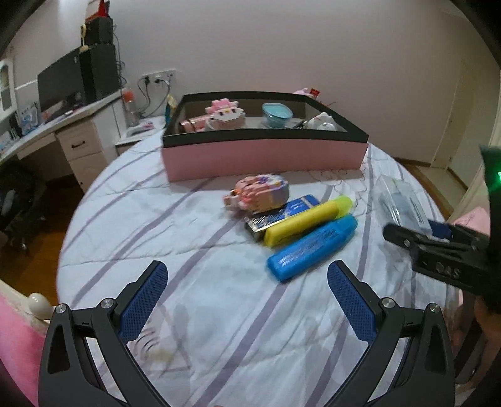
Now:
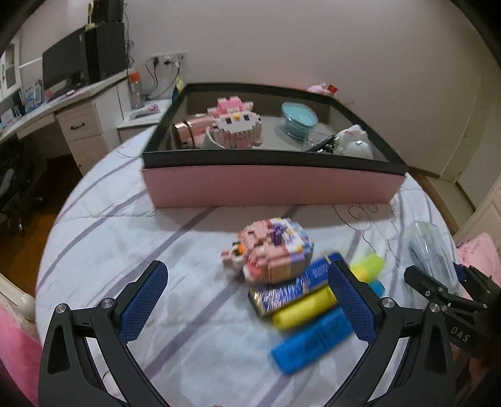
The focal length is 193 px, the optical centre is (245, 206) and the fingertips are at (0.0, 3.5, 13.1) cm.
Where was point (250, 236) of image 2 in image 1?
[242, 183]
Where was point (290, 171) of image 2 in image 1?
[268, 143]
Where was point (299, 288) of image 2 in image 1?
[282, 216]
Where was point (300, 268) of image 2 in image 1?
[280, 198]
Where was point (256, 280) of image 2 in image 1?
[248, 205]
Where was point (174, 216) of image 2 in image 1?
[185, 185]
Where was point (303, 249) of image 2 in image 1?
[280, 183]
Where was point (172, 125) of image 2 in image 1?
[178, 124]
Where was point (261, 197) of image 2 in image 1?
[250, 165]
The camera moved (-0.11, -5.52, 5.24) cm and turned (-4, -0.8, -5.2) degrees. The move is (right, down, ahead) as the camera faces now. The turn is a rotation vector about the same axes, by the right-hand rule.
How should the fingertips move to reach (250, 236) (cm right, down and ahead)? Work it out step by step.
Same point in image 1: (242, 183)
Lens distortion: small
With the camera's turn undone = (242, 183) rotated by (4, 0.8, 5.2) degrees = (247, 169)
Shift in y = 169 − 236 = -67 px
Pixels from centre = 169 − 206 = -37 px
Depth = (focal length × move down − pixels from centre × move ahead) / shift = (193 × (-5.52) − (-37) × 5.24) / (-67) = (-1065.36 − (-193.88)) / (-67) = -871.48 / (-67) = 13.0 cm
Right of the camera = (x − centre x) × depth / focal length = (250 − 245) × 13.0 / 193 = 0.3 cm
Down from the camera = (y − centre y) × depth / focal length = (236 − 206) × 13.0 / 193 = 2.0 cm
From the fingertips = (right, down, depth) − fingertips = (0.3, 2.0, 13.0) − (0.0, 3.5, 13.1) = (0.3, -1.5, -0.1) cm
Would the fingertips close on that exact spot? maybe
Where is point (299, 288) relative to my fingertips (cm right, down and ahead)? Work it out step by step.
Same point in image 1: (282, 216)
Lens distortion: too large to triangulate
Depth ≈ 11.7 cm
Right of the camera ≈ 3.6 cm
Down from the camera ≈ 5.5 cm
From the fingertips = (right, down, depth) − fingertips = (3.6, 5.5, 11.7) − (0.0, 3.5, 13.1) = (3.6, 2.0, -1.4) cm
Would the fingertips close on that exact spot? maybe
